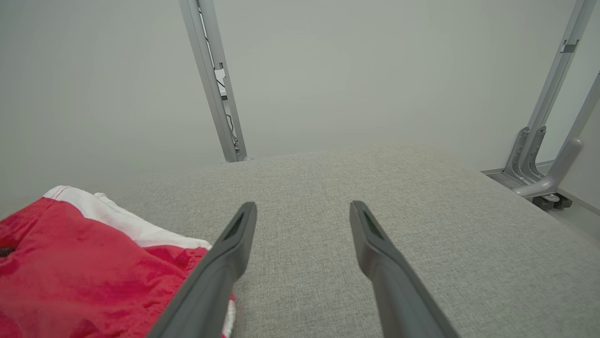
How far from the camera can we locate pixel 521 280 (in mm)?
176

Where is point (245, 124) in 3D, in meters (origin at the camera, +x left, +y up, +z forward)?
(0.155, 0.184, 0.674)

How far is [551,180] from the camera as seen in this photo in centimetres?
68.1

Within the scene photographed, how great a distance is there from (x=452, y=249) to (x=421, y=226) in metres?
0.03

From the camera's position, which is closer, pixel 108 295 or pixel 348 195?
pixel 108 295

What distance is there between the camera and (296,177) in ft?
1.09

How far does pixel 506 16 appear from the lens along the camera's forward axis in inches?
22.72

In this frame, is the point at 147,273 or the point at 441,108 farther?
the point at 441,108

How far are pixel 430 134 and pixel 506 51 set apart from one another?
0.967 feet

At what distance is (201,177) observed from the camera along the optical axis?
14.21 inches

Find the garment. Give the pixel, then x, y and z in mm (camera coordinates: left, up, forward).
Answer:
(84,263), at (195, -68, 204)

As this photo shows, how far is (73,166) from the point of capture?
656 millimetres

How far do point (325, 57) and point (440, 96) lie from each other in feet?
1.22

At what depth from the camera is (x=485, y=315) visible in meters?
0.16

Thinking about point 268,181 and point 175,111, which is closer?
point 268,181

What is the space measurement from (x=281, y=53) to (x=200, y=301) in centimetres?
64.3

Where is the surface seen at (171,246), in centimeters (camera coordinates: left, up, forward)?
(11.7, -5.3, 21.1)

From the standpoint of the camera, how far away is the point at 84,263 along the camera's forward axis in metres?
0.20
